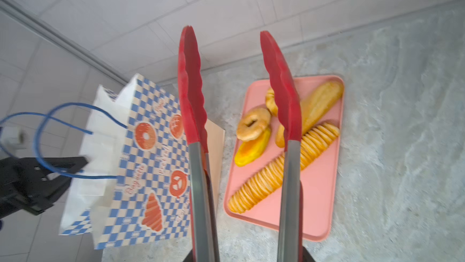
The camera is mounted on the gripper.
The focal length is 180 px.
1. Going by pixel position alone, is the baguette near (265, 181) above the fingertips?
yes
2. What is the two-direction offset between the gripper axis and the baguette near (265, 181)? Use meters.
right 0.036 m; down 0.170 m
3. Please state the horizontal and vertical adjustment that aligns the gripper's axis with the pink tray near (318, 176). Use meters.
right 0.161 m; down 0.151 m
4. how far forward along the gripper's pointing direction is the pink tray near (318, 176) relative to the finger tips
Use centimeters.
29.3 cm
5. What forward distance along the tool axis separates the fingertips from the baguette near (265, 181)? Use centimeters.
29.8 cm
